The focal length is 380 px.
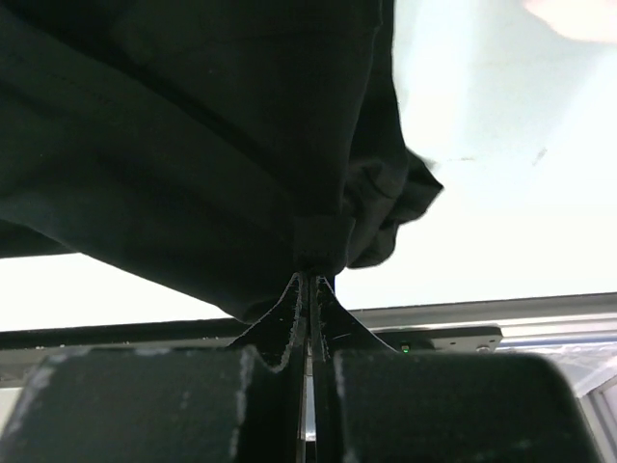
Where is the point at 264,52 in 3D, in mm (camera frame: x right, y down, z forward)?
(-20, -75, 156)

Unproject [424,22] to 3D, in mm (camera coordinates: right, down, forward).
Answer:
(47, -89, 158)

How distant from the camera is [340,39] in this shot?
0.147m

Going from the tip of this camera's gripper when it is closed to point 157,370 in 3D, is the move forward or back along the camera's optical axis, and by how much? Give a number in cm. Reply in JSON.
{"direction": "back", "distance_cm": 11.7}

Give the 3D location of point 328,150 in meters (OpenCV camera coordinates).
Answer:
(0.007, -0.039, 0.178)

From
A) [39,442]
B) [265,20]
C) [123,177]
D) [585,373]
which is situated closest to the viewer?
[39,442]

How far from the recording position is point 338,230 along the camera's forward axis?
165mm

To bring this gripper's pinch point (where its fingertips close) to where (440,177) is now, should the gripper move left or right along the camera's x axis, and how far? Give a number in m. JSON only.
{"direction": "right", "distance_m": 0.078}

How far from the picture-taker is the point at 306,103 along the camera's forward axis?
0.167m

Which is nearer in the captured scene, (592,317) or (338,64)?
(338,64)

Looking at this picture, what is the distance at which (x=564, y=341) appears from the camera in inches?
16.20

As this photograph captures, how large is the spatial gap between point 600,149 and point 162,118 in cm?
23.6

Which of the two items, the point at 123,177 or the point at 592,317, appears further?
the point at 592,317

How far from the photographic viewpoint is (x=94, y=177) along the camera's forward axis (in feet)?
0.659

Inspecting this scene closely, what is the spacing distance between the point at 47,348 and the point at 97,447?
0.505 meters

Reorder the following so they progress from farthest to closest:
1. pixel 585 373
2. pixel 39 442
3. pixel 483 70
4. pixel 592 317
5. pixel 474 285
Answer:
pixel 585 373 > pixel 592 317 > pixel 474 285 > pixel 483 70 > pixel 39 442

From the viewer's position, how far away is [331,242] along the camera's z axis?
0.529 ft

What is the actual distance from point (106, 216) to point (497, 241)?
0.260 metres

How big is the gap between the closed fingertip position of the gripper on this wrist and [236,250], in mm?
76

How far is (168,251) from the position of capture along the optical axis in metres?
0.214

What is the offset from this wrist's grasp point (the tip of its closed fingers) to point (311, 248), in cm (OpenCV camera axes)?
(0.1, -1.1, 0.8)

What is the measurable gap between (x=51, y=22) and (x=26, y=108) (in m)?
0.048

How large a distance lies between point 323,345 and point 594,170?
0.228 metres

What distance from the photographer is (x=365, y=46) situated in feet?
0.491

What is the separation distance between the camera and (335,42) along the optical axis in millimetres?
148

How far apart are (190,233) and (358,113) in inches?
4.48

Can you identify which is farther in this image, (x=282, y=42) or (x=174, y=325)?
(x=174, y=325)
